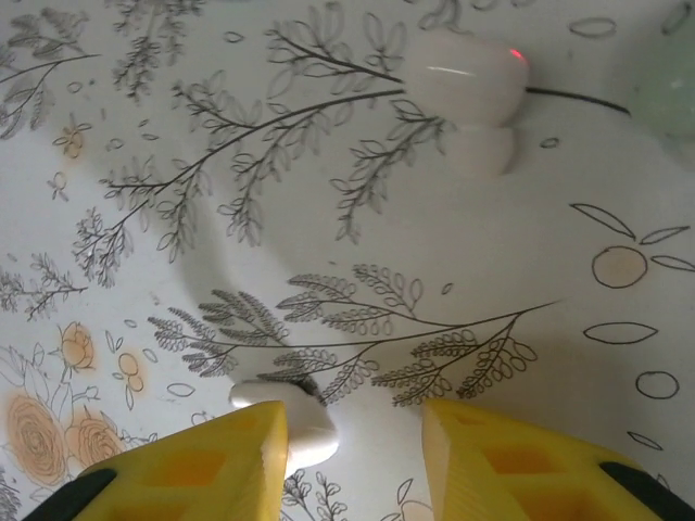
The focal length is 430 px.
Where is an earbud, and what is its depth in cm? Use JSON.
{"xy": [467, 78], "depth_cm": 7.6}
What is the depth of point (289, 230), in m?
0.104
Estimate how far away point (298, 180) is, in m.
0.101
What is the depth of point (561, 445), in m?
0.069
